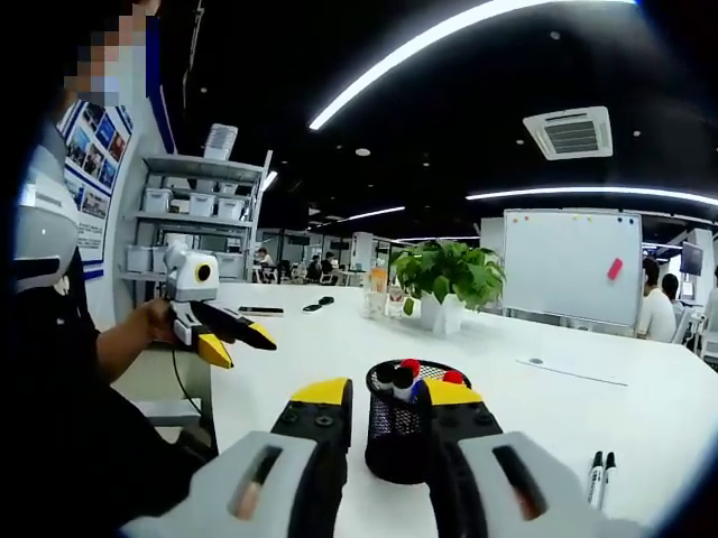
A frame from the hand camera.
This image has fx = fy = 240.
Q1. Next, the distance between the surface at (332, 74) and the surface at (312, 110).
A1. Roughly 72.9 centimeters.

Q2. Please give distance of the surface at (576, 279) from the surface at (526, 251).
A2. Estimated: 35.0 centimeters.

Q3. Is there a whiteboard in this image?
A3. Yes.

